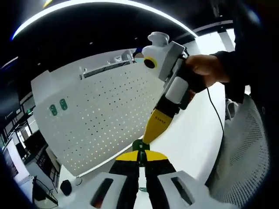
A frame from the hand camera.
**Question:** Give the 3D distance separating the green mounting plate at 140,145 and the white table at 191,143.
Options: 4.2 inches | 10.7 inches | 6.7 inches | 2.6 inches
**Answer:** 10.7 inches

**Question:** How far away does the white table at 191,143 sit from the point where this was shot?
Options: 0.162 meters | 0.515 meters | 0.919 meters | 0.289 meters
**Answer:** 0.289 meters

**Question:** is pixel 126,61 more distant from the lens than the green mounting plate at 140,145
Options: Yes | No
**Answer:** Yes

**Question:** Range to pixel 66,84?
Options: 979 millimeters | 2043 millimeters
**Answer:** 2043 millimeters

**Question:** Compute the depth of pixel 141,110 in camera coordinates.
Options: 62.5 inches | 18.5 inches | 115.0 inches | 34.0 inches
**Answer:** 18.5 inches

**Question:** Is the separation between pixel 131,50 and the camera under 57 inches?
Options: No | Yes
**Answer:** No

